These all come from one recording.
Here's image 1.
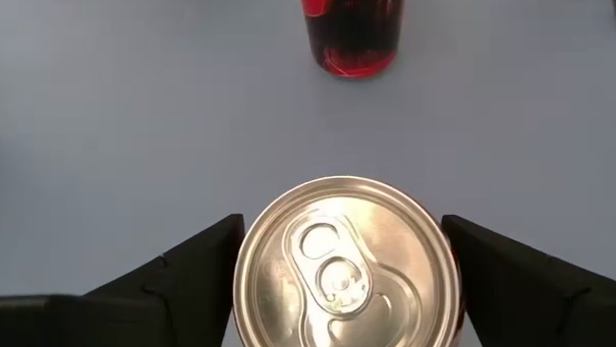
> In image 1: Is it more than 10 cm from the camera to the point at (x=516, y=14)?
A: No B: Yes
B
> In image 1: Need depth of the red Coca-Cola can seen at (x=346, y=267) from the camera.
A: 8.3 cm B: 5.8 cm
A
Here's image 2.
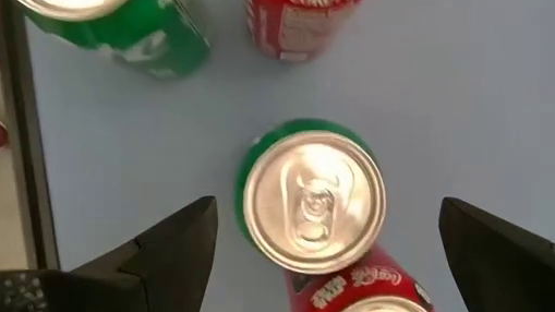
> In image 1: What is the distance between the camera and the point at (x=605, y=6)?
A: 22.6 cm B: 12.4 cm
A
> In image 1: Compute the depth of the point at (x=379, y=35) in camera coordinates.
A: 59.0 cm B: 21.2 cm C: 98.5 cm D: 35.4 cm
B
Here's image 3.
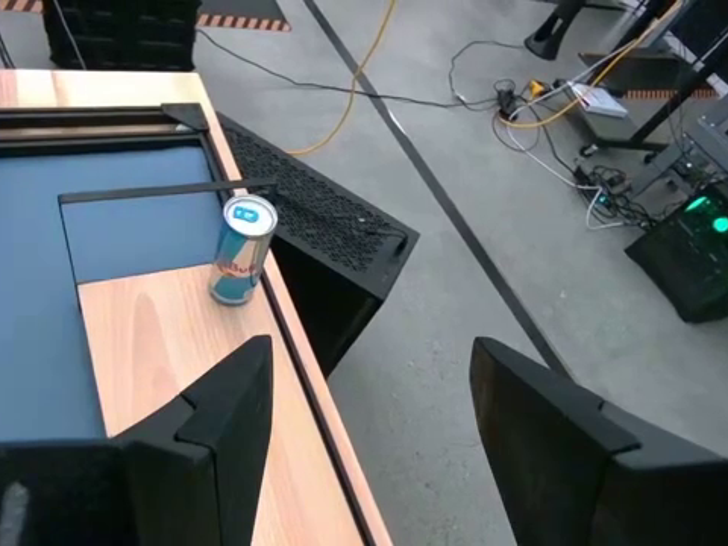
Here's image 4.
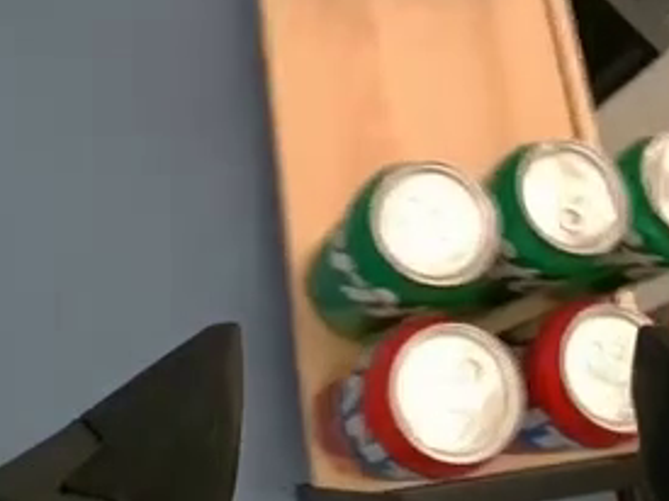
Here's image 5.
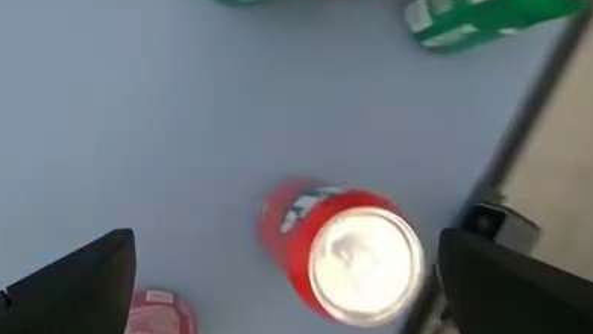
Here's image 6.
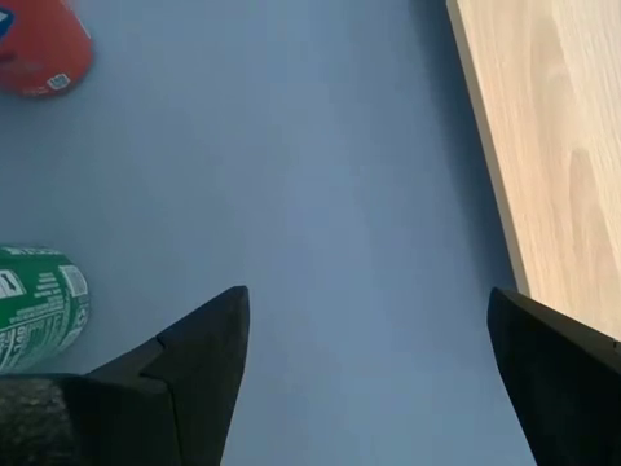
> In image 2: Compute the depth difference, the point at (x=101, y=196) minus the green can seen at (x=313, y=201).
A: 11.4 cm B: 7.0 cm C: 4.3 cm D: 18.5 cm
A
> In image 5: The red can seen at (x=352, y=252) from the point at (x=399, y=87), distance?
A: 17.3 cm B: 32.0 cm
A
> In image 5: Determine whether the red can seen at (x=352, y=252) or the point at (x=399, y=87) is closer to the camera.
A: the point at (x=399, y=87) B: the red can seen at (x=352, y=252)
B
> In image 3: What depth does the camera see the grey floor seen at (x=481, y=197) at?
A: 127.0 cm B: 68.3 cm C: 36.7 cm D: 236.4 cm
D
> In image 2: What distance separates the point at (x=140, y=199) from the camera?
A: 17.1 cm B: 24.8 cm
B
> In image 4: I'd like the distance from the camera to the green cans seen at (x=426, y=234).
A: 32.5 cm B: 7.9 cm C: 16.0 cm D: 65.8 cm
A
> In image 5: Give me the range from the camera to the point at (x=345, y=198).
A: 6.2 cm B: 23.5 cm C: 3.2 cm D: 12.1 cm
B
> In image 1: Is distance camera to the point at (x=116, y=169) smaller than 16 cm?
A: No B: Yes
A
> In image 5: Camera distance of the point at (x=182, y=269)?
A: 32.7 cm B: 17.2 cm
A
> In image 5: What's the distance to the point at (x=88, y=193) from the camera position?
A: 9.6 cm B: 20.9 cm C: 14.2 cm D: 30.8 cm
D
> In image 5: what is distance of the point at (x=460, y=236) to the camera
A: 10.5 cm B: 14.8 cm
A
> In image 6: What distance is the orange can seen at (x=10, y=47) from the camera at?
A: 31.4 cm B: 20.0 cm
B
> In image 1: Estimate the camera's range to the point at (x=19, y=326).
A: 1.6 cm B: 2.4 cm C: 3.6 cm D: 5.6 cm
C
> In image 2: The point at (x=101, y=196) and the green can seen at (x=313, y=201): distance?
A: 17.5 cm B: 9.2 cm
A
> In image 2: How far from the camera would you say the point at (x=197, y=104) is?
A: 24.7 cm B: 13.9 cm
A
